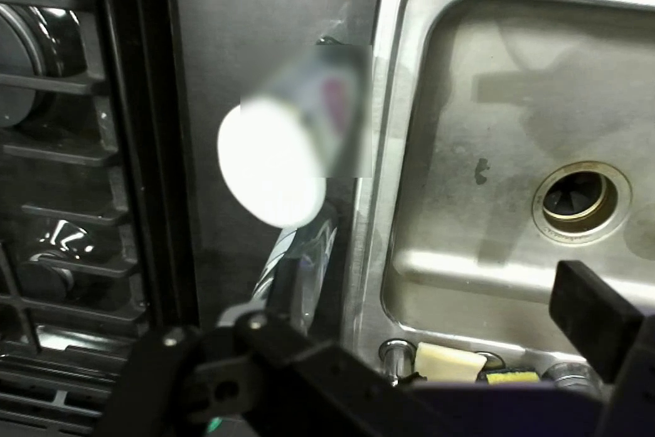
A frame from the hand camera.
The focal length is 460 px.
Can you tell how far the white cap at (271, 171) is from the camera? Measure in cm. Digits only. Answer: 23
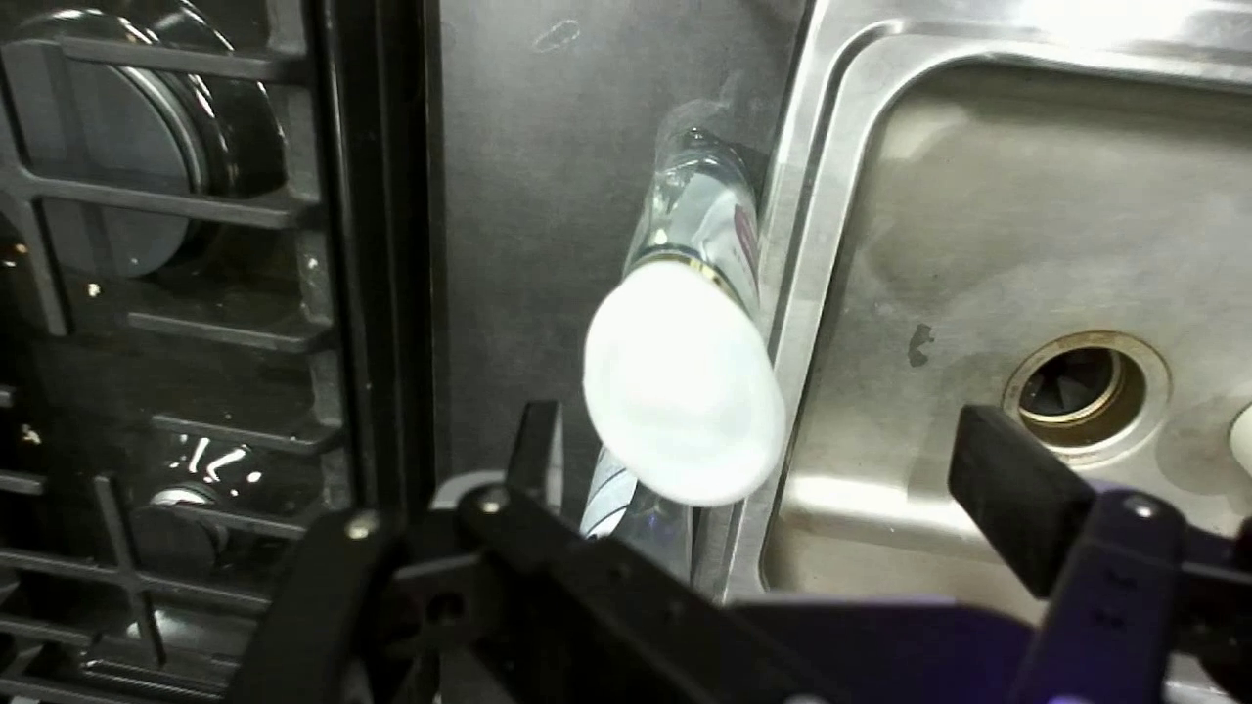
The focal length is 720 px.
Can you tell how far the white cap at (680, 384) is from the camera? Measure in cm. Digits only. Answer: 18
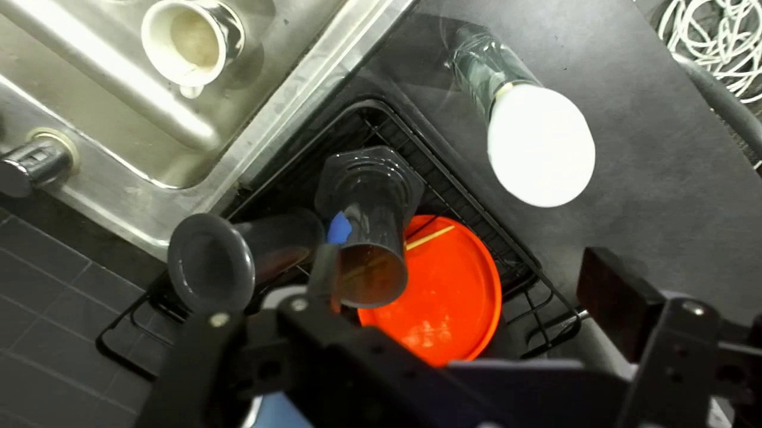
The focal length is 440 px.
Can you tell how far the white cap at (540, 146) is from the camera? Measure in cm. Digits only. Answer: 22
